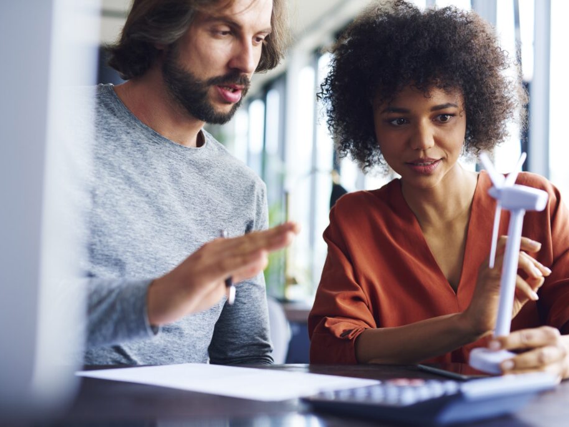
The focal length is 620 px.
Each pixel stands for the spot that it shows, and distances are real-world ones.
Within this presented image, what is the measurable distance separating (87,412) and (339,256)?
31.3 inches

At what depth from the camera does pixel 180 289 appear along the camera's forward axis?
0.82 m

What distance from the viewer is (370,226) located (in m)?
1.44

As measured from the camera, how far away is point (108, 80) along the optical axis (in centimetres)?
291

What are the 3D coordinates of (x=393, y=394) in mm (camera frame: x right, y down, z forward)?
(117, 192, 661)

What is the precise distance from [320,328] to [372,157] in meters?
0.67

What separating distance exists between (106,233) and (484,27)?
106cm

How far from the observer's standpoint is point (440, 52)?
4.75ft

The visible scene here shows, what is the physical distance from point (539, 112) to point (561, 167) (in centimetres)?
29

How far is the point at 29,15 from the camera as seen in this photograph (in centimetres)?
41

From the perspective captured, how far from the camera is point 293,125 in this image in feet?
24.5

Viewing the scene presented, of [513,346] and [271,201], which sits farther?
[271,201]

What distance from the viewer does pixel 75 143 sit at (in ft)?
1.51

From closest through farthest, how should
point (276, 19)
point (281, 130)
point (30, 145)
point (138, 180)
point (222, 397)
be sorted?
point (30, 145), point (222, 397), point (138, 180), point (276, 19), point (281, 130)

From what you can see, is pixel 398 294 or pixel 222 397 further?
pixel 398 294

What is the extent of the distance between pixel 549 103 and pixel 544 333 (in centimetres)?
220

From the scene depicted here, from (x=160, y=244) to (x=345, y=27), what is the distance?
781 mm

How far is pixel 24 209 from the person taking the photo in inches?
16.6

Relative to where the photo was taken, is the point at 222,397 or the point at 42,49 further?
the point at 222,397

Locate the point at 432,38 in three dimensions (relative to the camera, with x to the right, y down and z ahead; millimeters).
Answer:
(350, -413, 1467)

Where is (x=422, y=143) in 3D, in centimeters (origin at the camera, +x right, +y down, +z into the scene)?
(29, -15, 131)

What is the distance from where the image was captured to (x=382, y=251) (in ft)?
4.60

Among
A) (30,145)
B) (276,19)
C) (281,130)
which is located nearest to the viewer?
(30,145)
